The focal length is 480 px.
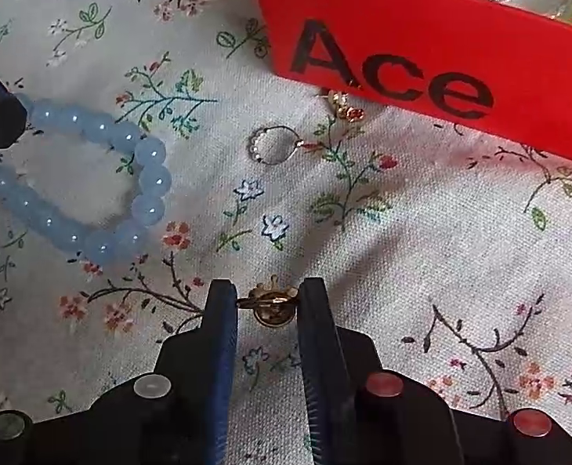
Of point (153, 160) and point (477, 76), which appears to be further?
point (153, 160)

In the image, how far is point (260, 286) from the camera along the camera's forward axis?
152 millimetres

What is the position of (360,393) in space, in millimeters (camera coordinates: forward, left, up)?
(82, -13, -29)

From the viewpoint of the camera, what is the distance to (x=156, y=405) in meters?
0.077

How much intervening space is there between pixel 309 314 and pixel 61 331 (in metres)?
0.092

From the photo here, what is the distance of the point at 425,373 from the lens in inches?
5.02

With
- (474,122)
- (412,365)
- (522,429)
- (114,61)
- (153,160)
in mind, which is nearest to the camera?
(522,429)

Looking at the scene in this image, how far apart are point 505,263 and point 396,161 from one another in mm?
48

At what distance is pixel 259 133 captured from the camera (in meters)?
0.171

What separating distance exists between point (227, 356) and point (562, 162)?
12.4cm

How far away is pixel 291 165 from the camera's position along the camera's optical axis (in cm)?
16.6

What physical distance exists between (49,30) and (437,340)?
0.220 metres

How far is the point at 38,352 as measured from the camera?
0.479 feet

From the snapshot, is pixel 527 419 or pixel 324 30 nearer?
pixel 527 419

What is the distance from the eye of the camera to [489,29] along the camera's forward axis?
112mm

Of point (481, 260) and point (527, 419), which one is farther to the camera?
point (481, 260)

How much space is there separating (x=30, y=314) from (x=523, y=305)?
161 mm

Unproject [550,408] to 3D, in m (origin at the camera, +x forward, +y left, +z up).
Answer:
(0.119, -0.076, -0.053)

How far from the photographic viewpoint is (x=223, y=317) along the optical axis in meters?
0.106

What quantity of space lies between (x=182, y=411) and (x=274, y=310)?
0.173 feet

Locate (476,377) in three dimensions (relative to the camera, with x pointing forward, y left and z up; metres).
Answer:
(0.127, -0.054, -0.043)

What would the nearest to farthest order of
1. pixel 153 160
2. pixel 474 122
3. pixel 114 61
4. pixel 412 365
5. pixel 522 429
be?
pixel 522 429 < pixel 412 365 < pixel 474 122 < pixel 153 160 < pixel 114 61

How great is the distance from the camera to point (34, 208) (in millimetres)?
168
